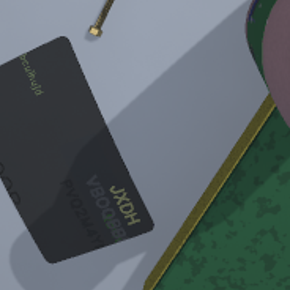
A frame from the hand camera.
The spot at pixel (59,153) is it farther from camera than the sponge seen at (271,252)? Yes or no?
yes
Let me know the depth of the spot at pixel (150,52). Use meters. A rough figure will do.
about 0.18m
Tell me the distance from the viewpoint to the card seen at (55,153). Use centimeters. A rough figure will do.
about 20cm
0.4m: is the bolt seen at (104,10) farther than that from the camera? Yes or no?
no
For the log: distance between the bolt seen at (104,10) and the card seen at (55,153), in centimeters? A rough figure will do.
about 6cm
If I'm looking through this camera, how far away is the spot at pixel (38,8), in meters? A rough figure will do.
about 0.18m
